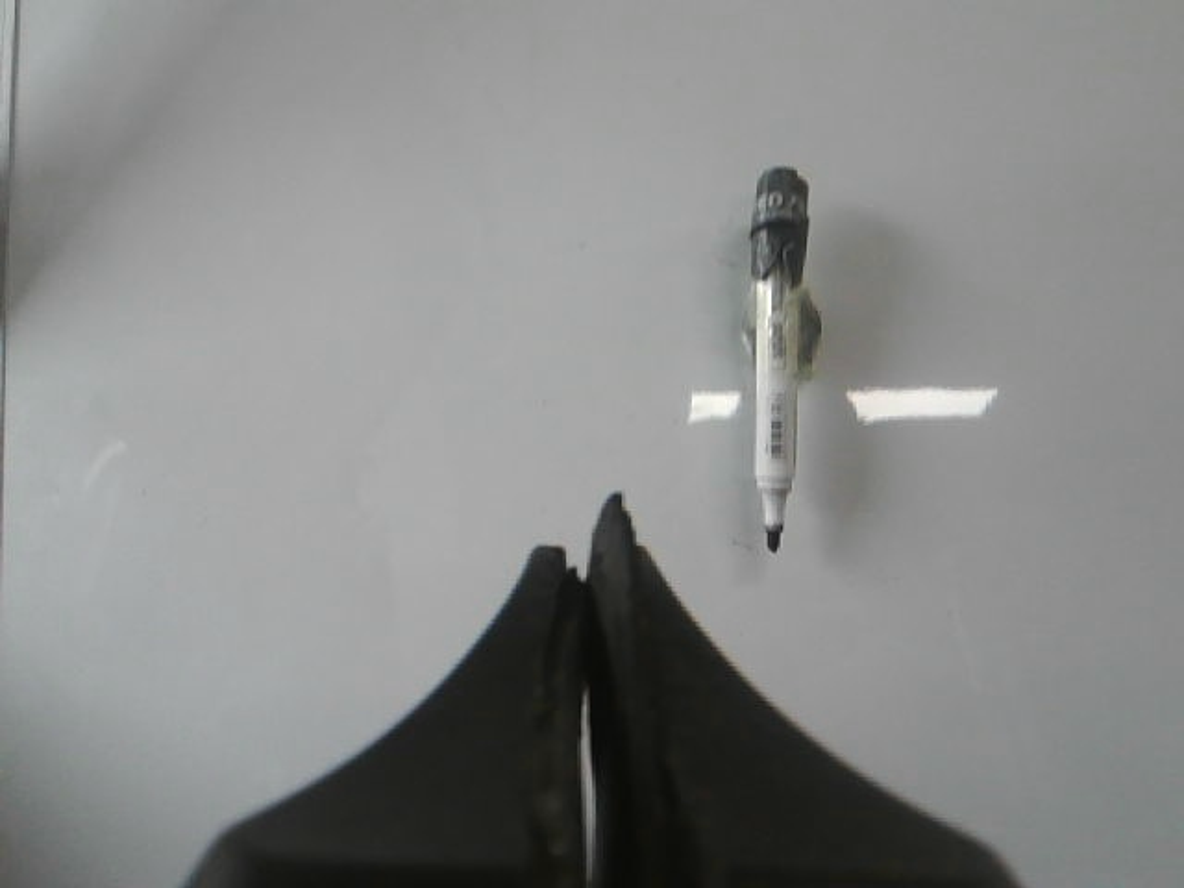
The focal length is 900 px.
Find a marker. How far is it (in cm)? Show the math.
Location: (779, 300)
Edges: (778, 169), (789, 492)
Apparent size = sqrt((789 - 778)**2 + (492 - 169)**2) = 323 px
Real size ~ 11.6 cm
Depth = focal length * real size / apparent size = 900 * 11.6 / 323 = 32.3 cm
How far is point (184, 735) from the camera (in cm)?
34.9
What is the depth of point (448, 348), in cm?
36.0
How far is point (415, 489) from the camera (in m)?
0.355
